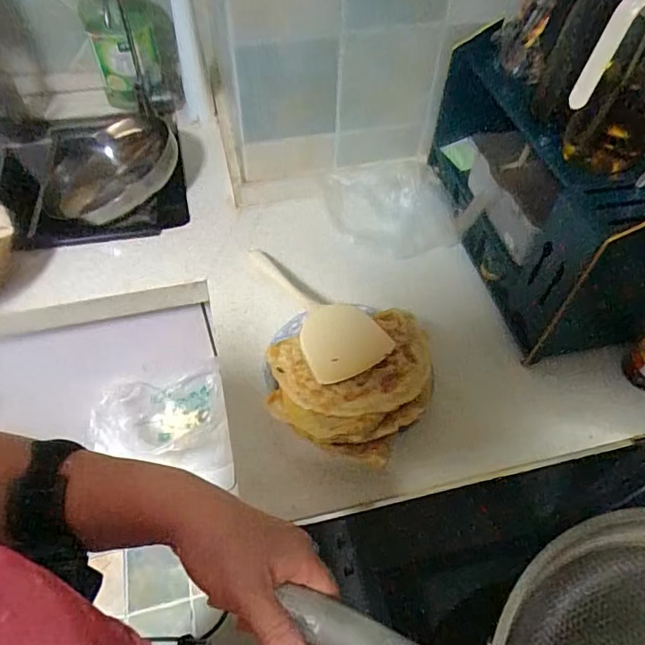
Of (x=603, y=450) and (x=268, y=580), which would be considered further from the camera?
(x=603, y=450)

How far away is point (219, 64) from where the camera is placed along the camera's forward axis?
84.6cm

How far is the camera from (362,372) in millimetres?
562

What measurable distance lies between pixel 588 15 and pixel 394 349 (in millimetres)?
417

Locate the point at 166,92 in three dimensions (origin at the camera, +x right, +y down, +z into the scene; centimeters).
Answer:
(-30.3, -44.7, 98.7)

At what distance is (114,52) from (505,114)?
72.5cm

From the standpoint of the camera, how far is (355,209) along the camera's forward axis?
0.83m

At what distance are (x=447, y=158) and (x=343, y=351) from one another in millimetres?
429

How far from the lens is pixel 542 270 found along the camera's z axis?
0.61m

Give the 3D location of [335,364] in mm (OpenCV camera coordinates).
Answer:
(15, 46, 558)

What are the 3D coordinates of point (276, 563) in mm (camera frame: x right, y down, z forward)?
(-29, 152, 321)

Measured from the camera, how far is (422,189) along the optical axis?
0.82m

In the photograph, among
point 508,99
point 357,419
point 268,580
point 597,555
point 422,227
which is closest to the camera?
point 268,580

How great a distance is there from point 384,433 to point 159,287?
15.94 inches

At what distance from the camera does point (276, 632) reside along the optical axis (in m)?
0.31

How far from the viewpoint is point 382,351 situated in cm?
55.6

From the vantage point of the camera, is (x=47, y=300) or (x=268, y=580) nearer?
(x=268, y=580)

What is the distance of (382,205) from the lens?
32.43 inches

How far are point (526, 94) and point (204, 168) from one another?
0.54 m

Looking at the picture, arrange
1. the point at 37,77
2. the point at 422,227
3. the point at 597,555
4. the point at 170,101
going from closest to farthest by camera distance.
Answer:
the point at 597,555
the point at 422,227
the point at 170,101
the point at 37,77

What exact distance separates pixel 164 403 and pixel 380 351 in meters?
0.60

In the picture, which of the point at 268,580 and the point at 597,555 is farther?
the point at 597,555

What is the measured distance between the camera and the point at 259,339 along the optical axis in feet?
2.21
